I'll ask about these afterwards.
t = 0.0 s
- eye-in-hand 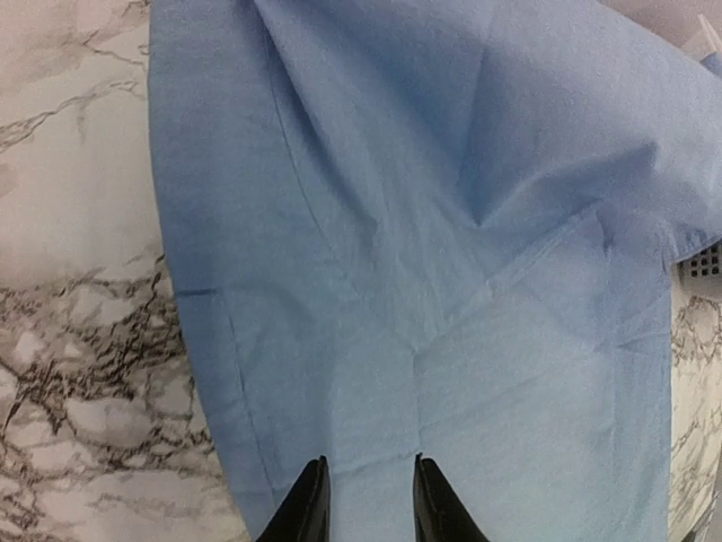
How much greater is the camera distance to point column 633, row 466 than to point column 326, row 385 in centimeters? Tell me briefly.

It's 10.1 cm deeper.

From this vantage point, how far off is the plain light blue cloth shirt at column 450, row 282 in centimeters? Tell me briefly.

I'd say 19.2 cm.

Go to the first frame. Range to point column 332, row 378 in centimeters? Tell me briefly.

About 16.4 cm.

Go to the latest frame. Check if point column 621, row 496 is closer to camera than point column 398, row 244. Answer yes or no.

no

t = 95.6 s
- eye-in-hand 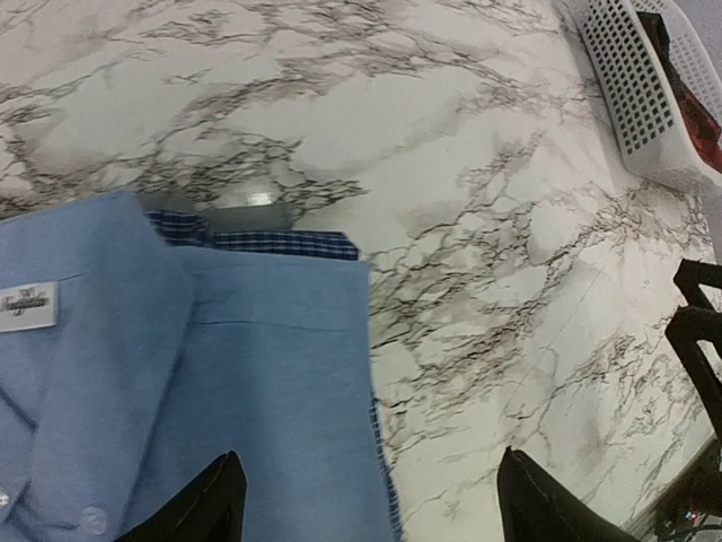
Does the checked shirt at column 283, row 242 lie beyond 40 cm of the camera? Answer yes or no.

no

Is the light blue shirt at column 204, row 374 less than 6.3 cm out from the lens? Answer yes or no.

no

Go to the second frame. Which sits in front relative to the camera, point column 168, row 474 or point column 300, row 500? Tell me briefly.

Point column 168, row 474 is closer to the camera.

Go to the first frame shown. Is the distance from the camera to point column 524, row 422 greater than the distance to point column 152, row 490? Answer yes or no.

yes

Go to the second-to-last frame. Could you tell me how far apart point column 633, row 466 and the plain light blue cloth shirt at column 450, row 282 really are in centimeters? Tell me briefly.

Somewhere around 27.6 cm.

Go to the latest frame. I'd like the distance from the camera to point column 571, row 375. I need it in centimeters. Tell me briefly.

About 28.7 cm.

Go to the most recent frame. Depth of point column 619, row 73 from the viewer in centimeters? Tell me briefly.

Estimated at 32.0 cm.

